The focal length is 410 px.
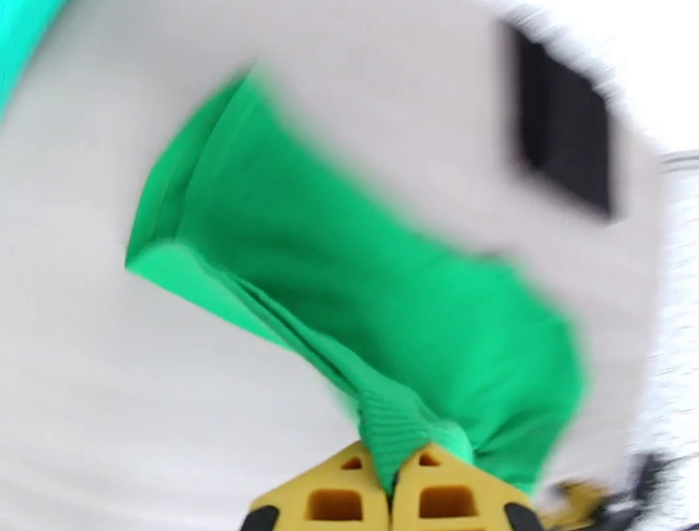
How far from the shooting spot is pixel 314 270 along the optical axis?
310 millimetres

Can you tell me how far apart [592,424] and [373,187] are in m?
0.496

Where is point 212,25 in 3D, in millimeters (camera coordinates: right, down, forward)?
(-113, -191, 268)

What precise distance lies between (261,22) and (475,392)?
0.393 m

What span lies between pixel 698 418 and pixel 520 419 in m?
0.500

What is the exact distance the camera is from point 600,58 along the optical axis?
1.373ft

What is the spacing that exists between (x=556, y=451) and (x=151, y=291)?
51.9 centimetres

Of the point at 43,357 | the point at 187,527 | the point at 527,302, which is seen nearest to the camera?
the point at 43,357

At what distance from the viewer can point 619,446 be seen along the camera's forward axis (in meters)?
0.563

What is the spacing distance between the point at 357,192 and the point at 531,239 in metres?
0.219

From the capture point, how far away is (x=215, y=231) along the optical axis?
278 mm

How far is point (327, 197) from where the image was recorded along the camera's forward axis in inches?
12.28

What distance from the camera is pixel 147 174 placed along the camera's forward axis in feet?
0.835

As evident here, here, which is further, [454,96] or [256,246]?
[454,96]

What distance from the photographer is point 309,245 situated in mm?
307

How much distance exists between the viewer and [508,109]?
1.333ft

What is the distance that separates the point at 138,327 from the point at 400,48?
1.072 ft

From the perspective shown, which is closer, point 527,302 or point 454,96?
point 454,96

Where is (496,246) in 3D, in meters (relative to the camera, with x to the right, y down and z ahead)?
(0.148, -0.019, 0.394)

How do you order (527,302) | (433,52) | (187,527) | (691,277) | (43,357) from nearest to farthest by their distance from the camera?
1. (43,357)
2. (187,527)
3. (433,52)
4. (527,302)
5. (691,277)

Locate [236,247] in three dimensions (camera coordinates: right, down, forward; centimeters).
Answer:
(-8.1, -1.3, 28.4)

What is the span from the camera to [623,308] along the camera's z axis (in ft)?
1.738
